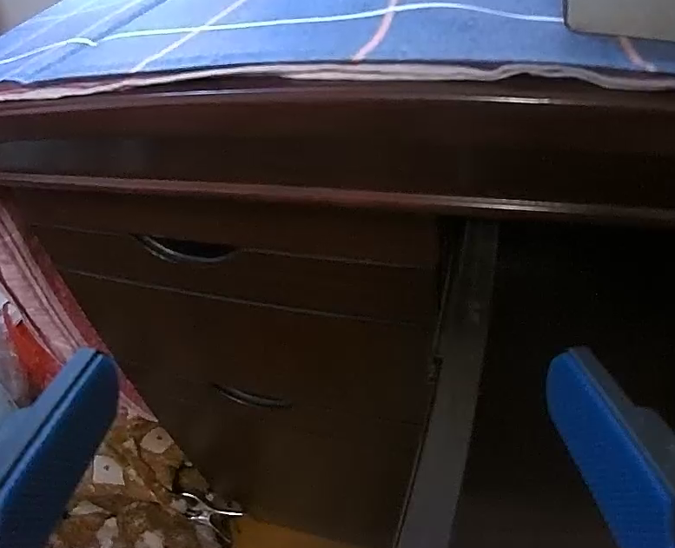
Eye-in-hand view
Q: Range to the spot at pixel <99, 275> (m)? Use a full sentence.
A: The spot at pixel <99, 275> has a depth from the camera of 0.361 meters.
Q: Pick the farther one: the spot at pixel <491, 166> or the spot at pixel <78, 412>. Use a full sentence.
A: Seen from the camera, of the spot at pixel <491, 166> and the spot at pixel <78, 412> the further one is the spot at pixel <491, 166>.
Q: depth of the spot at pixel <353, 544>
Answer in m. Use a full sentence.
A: Along the camera's viewing axis, the spot at pixel <353, 544> is 0.704 meters out.
